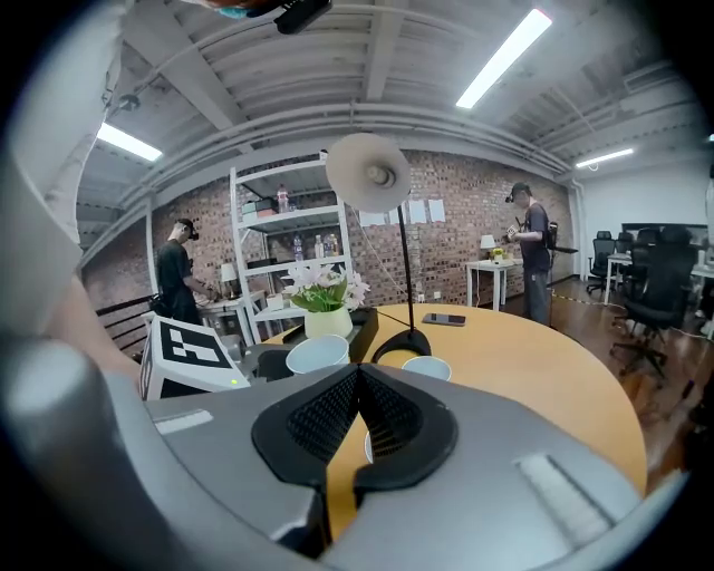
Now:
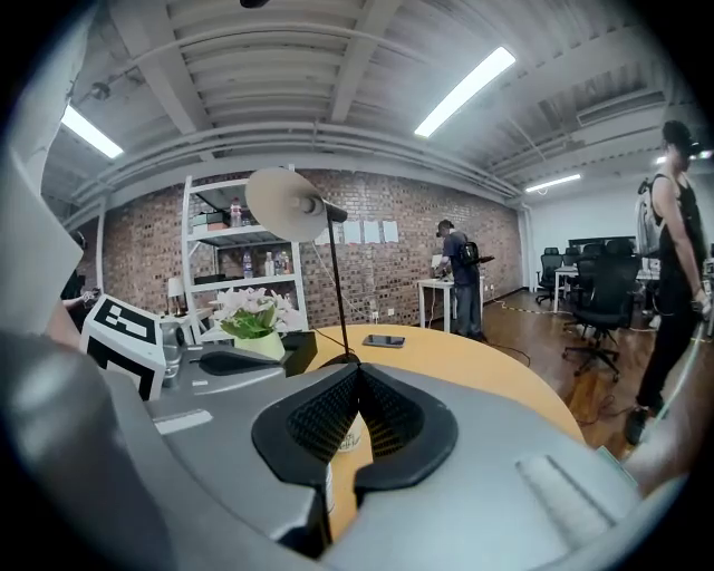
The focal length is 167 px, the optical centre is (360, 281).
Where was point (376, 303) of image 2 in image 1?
[422, 286]
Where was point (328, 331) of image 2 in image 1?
[386, 309]
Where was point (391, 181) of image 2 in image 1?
[434, 157]
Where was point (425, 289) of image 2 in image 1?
[473, 272]
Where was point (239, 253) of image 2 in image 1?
[287, 238]
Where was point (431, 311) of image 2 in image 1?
[477, 296]
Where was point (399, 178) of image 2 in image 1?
[443, 154]
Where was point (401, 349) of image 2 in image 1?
[462, 328]
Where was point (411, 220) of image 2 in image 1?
[457, 198]
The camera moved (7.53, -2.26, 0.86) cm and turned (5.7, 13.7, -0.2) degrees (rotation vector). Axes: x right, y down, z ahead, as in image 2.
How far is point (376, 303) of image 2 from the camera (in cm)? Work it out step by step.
Same point in image 1: (422, 286)
Lens distortion: small
Without the rotation = (422, 286) rotated by (-5.7, -13.7, 0.2) degrees = (380, 302)
Shift in x = 380 - 376 = 4 px, too small to triangulate
Estimated depth ≈ 214.9 cm
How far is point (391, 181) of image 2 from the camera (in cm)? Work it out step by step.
Same point in image 1: (434, 157)
Lens distortion: too large to triangulate
Estimated depth ≈ 215.9 cm
